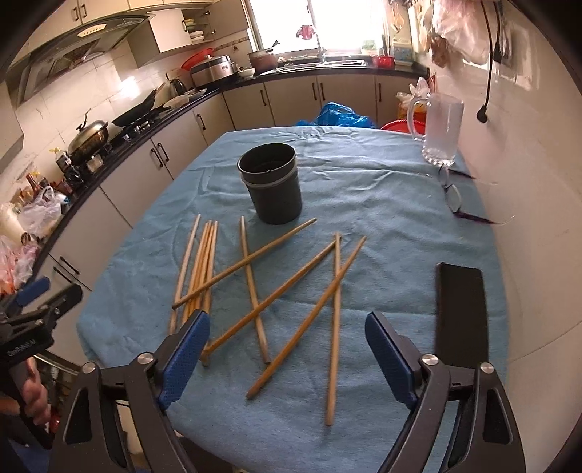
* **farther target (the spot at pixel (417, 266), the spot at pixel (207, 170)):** the spot at pixel (207, 170)
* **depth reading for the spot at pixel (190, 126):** 116.5 centimetres
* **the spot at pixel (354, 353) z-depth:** 20.8 centimetres
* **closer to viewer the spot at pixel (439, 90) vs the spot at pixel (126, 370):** the spot at pixel (126, 370)
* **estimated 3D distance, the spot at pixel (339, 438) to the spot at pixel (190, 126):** 155.8 centimetres
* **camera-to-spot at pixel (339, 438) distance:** 15.5 centimetres
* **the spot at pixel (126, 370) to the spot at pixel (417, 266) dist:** 30.4 centimetres
